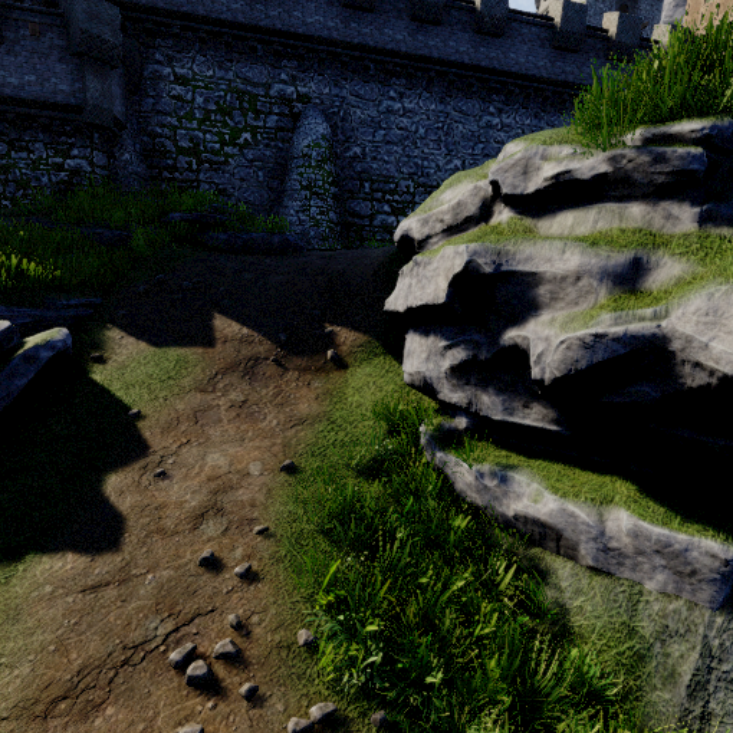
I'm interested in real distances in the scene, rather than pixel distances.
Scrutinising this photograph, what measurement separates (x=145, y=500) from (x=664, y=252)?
787cm

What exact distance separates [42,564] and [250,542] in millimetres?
2531

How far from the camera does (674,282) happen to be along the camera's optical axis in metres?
5.11

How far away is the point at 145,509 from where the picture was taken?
6.96 meters

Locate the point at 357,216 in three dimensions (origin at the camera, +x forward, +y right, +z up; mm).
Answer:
(22555, -370, 7195)

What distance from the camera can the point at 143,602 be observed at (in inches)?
223

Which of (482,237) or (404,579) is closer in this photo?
(404,579)

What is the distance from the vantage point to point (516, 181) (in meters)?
6.76

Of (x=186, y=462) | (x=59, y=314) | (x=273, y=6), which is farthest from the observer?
(x=273, y=6)

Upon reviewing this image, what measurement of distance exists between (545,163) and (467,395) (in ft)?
11.7

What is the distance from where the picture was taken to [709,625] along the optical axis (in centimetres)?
497

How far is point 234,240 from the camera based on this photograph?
651 inches

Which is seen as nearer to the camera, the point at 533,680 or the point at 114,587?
the point at 533,680

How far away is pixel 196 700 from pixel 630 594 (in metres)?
5.16

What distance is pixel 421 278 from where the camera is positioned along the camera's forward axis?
725 cm

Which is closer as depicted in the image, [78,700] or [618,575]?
[78,700]

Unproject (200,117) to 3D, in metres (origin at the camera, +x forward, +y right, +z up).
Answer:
(20.65, -7.03, 10.64)

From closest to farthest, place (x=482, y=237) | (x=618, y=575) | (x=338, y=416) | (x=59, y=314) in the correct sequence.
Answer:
1. (x=618, y=575)
2. (x=482, y=237)
3. (x=338, y=416)
4. (x=59, y=314)

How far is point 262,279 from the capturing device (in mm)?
14041

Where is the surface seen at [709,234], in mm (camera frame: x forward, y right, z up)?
(5187, 4009, 1527)

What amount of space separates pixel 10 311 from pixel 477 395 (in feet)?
33.6

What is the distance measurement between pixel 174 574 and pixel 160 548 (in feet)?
1.65

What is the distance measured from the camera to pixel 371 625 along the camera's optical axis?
17.3 feet
